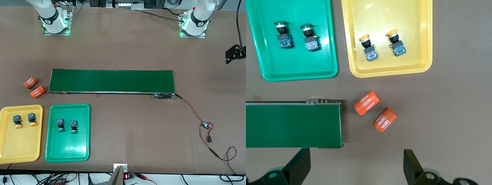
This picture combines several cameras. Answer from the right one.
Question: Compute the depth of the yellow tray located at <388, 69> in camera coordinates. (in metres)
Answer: It's 0.535 m away.

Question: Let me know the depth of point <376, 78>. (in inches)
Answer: I'd estimate 21.6 in.

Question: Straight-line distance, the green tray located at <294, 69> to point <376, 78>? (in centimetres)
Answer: I'd say 28.4 cm.

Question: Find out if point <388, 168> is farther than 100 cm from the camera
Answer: no

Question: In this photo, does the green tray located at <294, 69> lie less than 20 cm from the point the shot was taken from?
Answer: no

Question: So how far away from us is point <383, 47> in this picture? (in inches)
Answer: 20.7 in from the camera.

